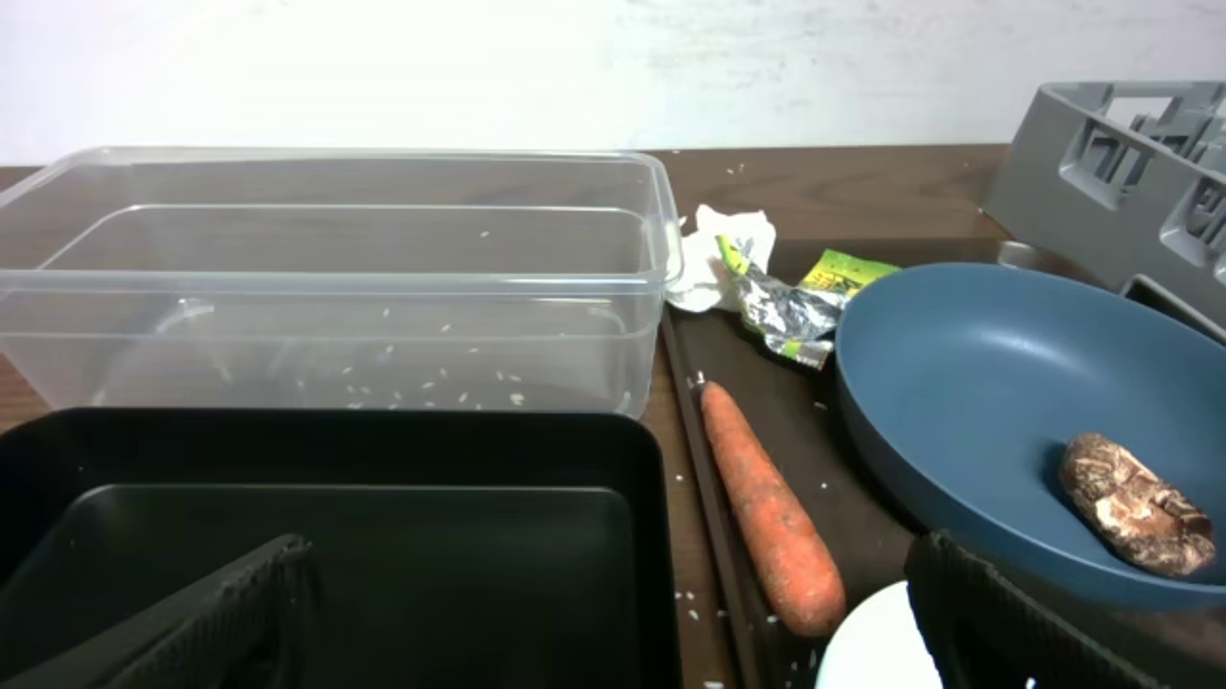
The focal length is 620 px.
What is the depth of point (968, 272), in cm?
35.4
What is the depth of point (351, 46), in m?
0.519
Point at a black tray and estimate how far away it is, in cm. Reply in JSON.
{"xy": [483, 517], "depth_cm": 27.2}
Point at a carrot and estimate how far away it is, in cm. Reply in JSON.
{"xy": [794, 563], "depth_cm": 23.2}
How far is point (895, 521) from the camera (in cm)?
27.7
